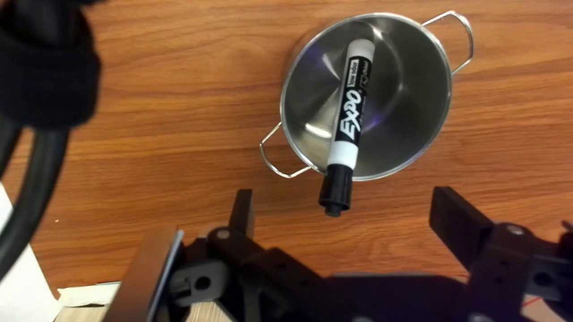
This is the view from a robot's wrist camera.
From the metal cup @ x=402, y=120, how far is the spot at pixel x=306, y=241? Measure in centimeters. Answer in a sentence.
A string stretched from the metal cup @ x=402, y=120 to the spot at pixel x=306, y=241 would measure 15.2 cm.

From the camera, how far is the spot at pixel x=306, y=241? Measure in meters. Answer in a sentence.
From the lens, the spot at pixel x=306, y=241 is about 0.317 m away.

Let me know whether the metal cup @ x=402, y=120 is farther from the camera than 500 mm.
no

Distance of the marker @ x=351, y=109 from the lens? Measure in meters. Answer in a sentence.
The distance from the camera to the marker @ x=351, y=109 is 0.208 m.

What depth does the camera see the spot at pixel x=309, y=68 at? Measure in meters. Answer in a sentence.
The camera is separated from the spot at pixel x=309, y=68 by 0.220 m.

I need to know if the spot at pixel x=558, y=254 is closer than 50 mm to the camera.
no

